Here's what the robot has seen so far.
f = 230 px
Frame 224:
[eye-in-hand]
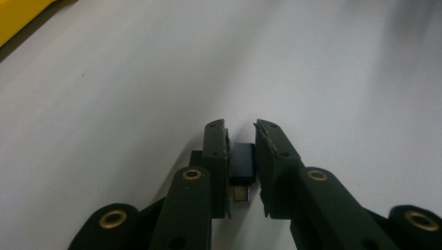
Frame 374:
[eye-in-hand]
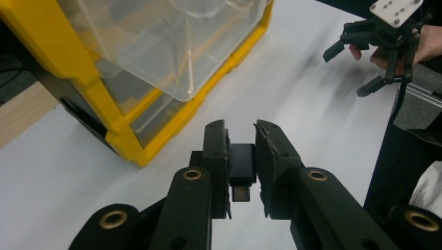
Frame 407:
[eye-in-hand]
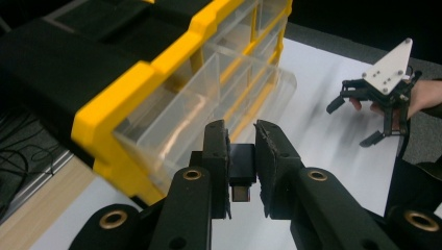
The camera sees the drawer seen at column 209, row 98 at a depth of 23.3 centimeters.
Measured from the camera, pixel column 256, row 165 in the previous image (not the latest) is 9.1 centimeters away.
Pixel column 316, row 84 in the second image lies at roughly 45.4 centimeters from the camera.
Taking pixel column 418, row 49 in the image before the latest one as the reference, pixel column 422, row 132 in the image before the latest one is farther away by 13.0 centimeters.
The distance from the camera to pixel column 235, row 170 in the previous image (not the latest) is 8.7 centimeters.
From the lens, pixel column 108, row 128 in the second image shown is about 23.4 centimeters away.
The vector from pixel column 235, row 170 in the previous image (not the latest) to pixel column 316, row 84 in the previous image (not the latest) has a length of 42.3 centimeters.
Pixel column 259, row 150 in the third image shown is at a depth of 9.0 centimeters.
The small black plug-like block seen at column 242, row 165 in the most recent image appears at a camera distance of 8.8 centimeters.
